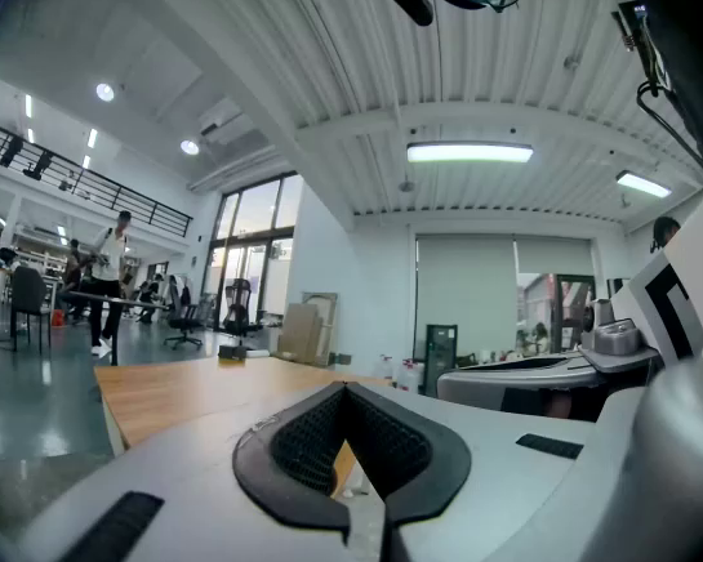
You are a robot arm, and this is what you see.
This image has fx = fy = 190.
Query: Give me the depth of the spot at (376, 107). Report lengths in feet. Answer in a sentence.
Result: Along the camera's viewing axis, the spot at (376, 107) is 4.7 feet out.
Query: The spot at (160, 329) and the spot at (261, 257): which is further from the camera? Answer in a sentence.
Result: As for the spot at (160, 329) and the spot at (261, 257), the farther away is the spot at (261, 257).
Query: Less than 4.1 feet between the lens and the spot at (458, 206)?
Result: no
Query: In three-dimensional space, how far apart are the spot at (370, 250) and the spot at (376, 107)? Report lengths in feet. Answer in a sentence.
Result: The segment joining the spot at (370, 250) and the spot at (376, 107) has a length of 7.1 feet.
